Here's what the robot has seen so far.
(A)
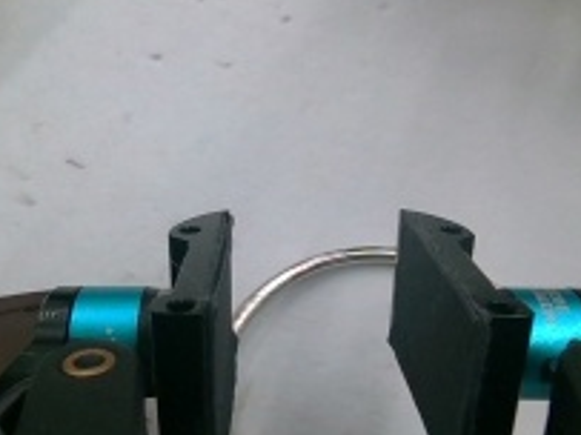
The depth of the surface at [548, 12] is 216 millimeters.
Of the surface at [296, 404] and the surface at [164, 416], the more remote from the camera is the surface at [296, 404].
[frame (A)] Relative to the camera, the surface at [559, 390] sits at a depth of 71 millimeters.
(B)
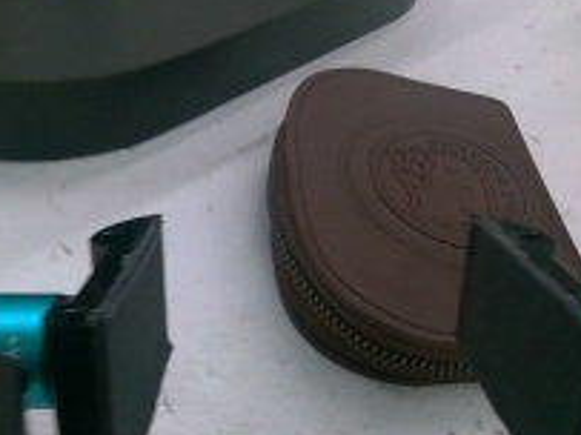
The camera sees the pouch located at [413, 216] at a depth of 167 millimeters.
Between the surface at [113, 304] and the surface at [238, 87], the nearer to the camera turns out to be the surface at [113, 304].
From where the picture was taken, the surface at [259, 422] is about 144 millimeters away.
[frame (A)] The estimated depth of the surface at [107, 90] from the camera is 166 millimeters.
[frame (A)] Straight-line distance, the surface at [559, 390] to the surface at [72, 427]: 53 millimeters.
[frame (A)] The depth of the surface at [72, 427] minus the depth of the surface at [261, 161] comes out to -102 millimeters.
